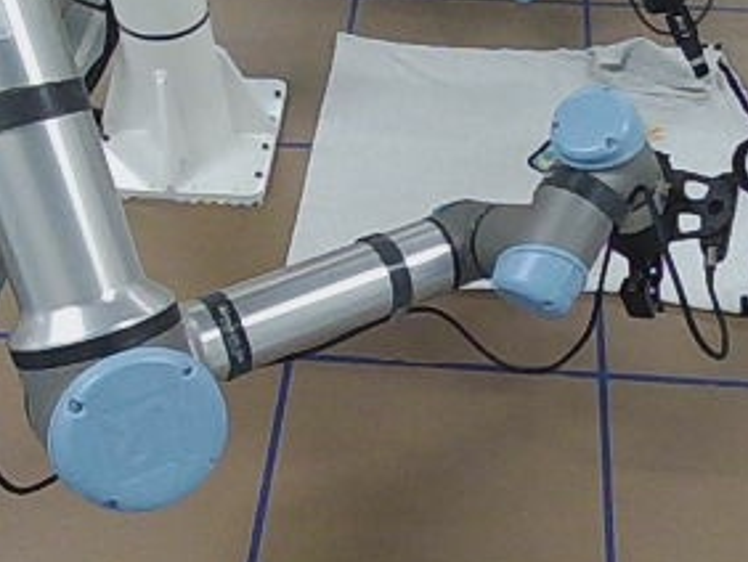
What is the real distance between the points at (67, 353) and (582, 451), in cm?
69.9
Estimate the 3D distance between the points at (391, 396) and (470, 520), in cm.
19.9
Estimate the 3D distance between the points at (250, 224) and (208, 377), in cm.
77.3
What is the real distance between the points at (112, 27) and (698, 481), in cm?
95.8
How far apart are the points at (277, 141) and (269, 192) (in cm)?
9.8
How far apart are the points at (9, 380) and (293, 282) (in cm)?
55.5
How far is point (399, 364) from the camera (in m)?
1.249
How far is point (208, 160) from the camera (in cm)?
144.2
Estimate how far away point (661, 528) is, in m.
1.116
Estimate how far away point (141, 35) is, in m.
1.282
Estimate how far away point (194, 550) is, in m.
1.100
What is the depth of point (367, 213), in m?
1.417
